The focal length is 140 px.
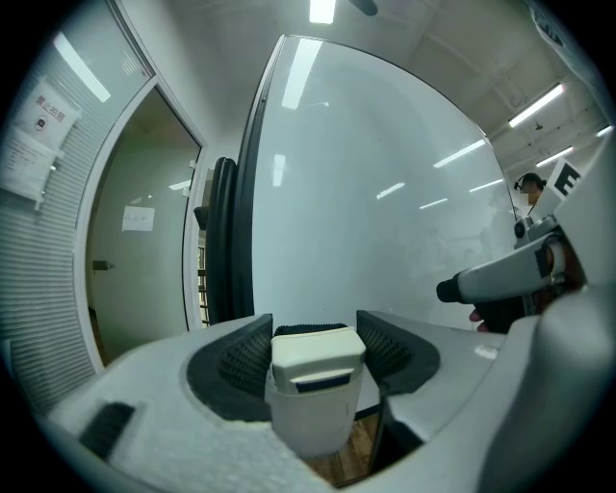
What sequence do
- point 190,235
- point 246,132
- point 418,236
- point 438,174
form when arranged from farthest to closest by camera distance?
1. point 190,235
2. point 438,174
3. point 418,236
4. point 246,132

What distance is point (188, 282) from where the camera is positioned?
43.55 inches

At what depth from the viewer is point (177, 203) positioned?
103.2 centimetres

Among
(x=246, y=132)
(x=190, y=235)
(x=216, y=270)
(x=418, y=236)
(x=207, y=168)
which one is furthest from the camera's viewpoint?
(x=207, y=168)

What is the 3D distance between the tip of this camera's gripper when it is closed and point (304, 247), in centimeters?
5.9

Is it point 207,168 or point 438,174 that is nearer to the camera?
point 438,174

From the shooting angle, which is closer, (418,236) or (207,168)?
(418,236)

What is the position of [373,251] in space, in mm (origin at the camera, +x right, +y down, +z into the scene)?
(68, 6, 148)

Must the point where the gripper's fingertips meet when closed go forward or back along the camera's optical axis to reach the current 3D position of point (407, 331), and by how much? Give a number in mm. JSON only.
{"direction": "back", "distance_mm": 56}

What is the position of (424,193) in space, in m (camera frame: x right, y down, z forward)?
(0.169, -0.078, 0.174)

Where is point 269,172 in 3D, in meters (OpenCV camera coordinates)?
(-0.042, -0.075, 0.136)

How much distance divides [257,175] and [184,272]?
1.526 meters

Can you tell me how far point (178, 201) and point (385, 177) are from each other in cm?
161.0

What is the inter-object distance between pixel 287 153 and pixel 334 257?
123 millimetres

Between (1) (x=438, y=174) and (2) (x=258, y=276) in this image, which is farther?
(1) (x=438, y=174)

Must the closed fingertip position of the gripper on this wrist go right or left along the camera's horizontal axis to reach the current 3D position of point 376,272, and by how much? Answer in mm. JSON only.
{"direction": "right", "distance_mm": 63}

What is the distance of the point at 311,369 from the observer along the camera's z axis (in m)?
0.060

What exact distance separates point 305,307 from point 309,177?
0.130 m

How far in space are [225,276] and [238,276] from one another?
1.1 cm

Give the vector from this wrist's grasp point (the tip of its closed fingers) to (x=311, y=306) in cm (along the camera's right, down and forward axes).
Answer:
(-0.7, 0.4, 2.0)

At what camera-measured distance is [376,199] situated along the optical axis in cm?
15.6

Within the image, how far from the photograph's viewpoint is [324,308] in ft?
0.435

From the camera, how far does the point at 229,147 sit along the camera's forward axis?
53.25 inches

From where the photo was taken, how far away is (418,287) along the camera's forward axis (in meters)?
0.155

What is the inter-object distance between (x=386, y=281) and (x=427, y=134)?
311mm

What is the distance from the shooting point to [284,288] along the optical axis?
0.128 meters

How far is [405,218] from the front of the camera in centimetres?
16.1
